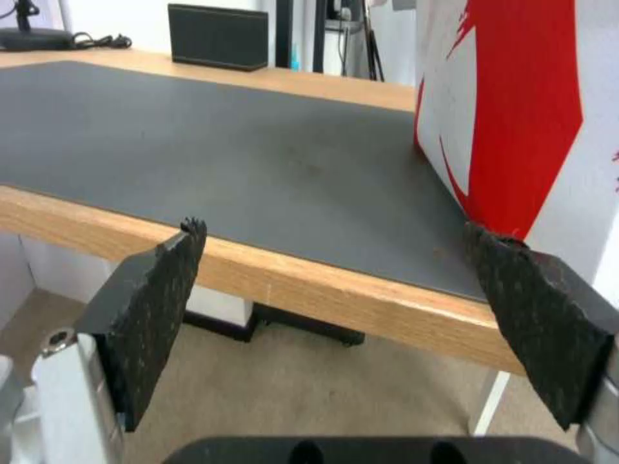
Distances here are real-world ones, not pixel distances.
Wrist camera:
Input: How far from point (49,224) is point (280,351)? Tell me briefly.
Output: Roughly 96.5 cm in a straight line.
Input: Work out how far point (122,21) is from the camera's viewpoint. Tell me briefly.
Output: Maybe 87.9 cm.
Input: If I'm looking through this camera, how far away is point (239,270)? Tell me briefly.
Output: Roughly 22.5 cm from the viewpoint.
